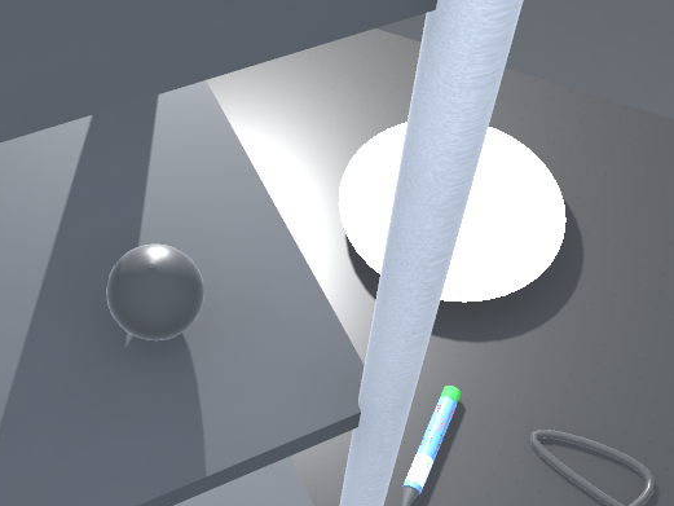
Operator: Which sits further from the lens, the marker at (430, 445) or the ball at (155, 291)?
Robot: The marker
Operator: Which sits further from the lens, pixel (490, 170) or pixel (27, 77)?
Robot: Pixel (490, 170)
Operator: Which sits further from the lens, pixel (458, 404) or pixel (630, 123)?
Robot: Pixel (630, 123)
Operator: Which sits further from the lens, pixel (9, 317) or pixel (448, 421)?
Robot: Pixel (448, 421)
Operator: Depth to pixel (500, 395), please.
Robot: 709 mm
Operator: Between pixel (490, 170) and the ball at (155, 291), how far is it?
Robot: 452 mm
Operator: how far between the marker at (430, 445) and pixel (630, 123)
Robot: 348 mm
